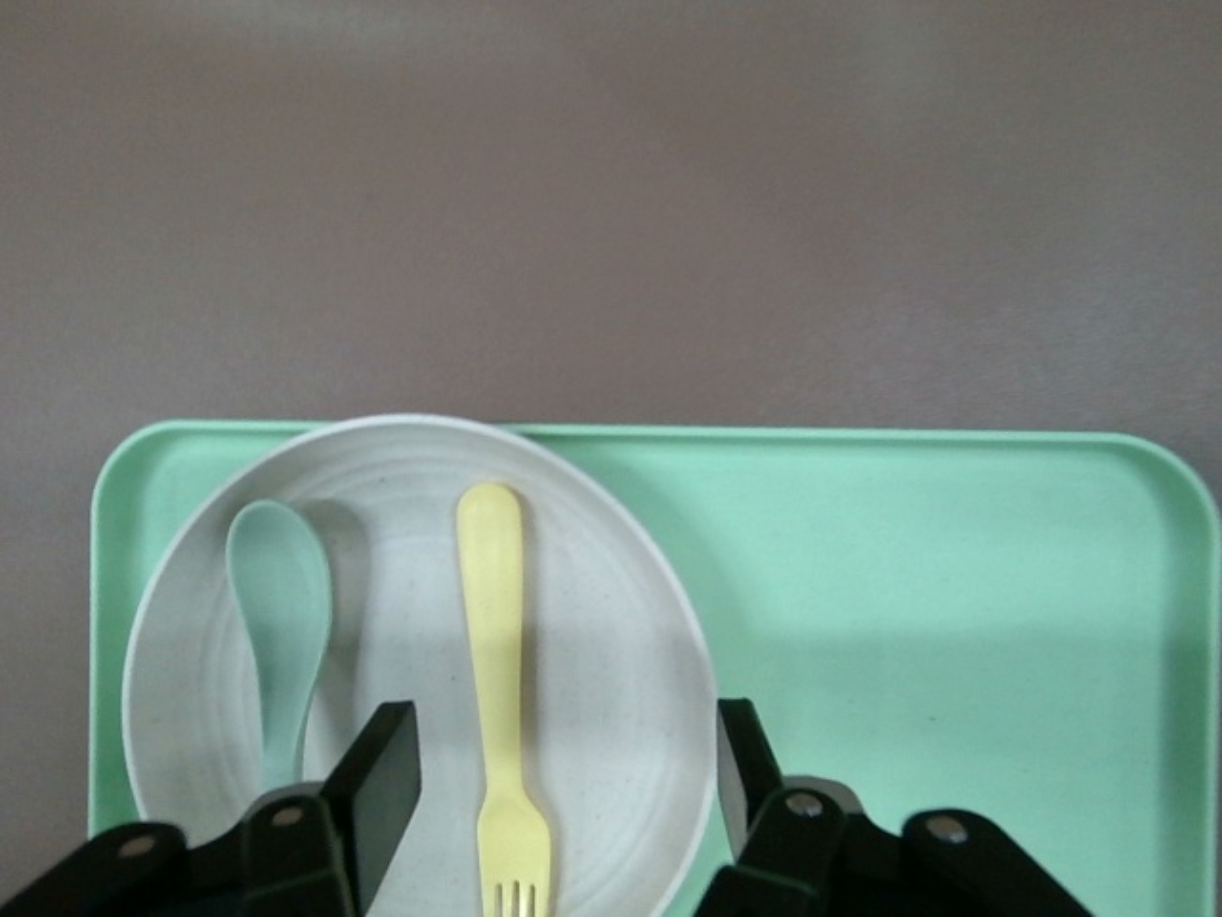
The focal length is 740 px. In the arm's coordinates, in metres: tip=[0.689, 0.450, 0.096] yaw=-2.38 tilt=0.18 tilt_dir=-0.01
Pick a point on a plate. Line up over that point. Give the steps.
Plate: pixel (613, 631)
Going straight down, the gripper lands at: (615, 640)
Gap right in the image ≈ -0.001 m
Gap up in the image ≈ 0.004 m
Image right, in the arm's axes = (cos(yaw), sin(yaw)) = (cos(-2.38), sin(-2.38)) = (-0.724, -0.690)
Image up, in the arm's axes = (-sin(yaw), cos(yaw)) = (0.690, -0.724)
Move = gap right × image right + gap up × image up = -0.001 × (-0.724, -0.690) + 0.004 × (0.690, -0.724) = (0.003, -0.002) m
Goal = tip + move = (0.689, 0.450) + (0.003, -0.002) = (0.692, 0.448) m
Length of the move = √(0.003² + (-0.002)²) = 0.004 m
Lined up before moving (within 0.02 m)? 0.004 < 0.02, so yes
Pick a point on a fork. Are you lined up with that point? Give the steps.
Fork: pixel (495, 667)
Going straight down, the gripper lands at: (615, 640)
Gap right in the image ≈ -0.040 m
Gap up in the image ≈ -0.007 m
Image right, in the arm's axes = (cos(yaw), sin(yaw)) = (cos(-2.38), sin(-2.38)) = (-0.724, -0.690)
Image up, in the arm's axes = (-sin(yaw), cos(yaw)) = (0.690, -0.724)
Move = gap right × image right + gap up × image up = -0.040 × (-0.724, -0.690) + (-0.007) × (0.690, -0.724) = (0.024, 0.033) m
Goal = tip + move = (0.689, 0.450) + (0.024, 0.033) = (0.713, 0.483) m
Length of the move = √(0.024² + 0.033²) = 0.041 m
Lined up (within 0.02 m)? 0.041 ≥ 0.02, so no
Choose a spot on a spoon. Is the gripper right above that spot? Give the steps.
Spoon: pixel (281, 619)
Going straight down, the gripper lands at: (615, 640)
Gap right in the image ≈ -0.111 m
Gap up in the image ≈ 0.009 m
Image right, in the arm's axes = (cos(yaw), sin(yaw)) = (cos(-2.38), sin(-2.38)) = (-0.724, -0.690)
Image up, in the arm's axes = (-sin(yaw), cos(yaw)) = (0.690, -0.724)
Move = gap right × image right + gap up × image up = -0.111 × (-0.724, -0.690) + 0.009 × (0.690, -0.724) = (0.087, 0.070) m
Goal = tip + move = (0.689, 0.450) + (0.087, 0.070) = (0.776, 0.520) m
Length of the move = √(0.087² + 0.070²) = 0.112 m
Lined up (within 0.02 m)? 0.112 ≥ 0.02, so no
